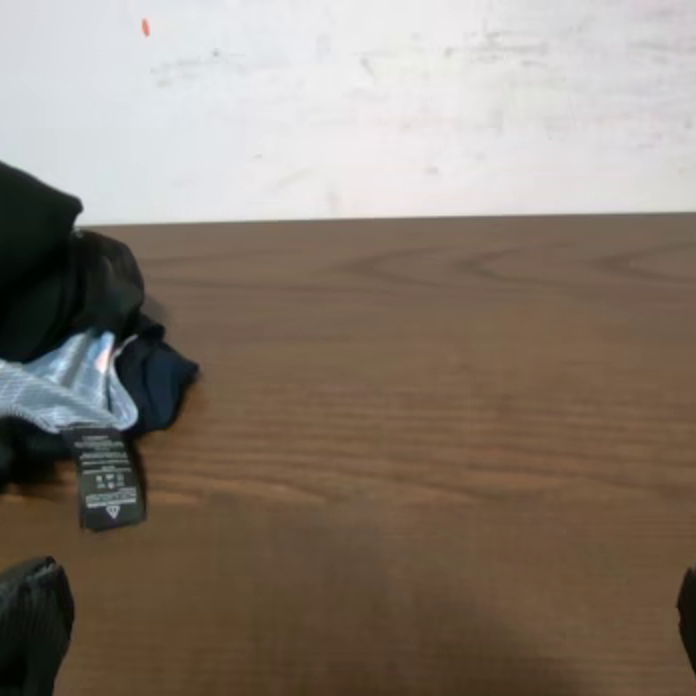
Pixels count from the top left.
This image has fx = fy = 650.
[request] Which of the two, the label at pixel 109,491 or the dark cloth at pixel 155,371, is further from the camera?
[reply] The dark cloth is farther.
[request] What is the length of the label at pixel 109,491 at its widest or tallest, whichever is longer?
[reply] Around 4.9 centimeters long.
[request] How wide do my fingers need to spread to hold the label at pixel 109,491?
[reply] Best guess: 2.6 centimeters.
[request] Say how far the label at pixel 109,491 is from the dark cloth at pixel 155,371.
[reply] Close to 8.4 centimeters.
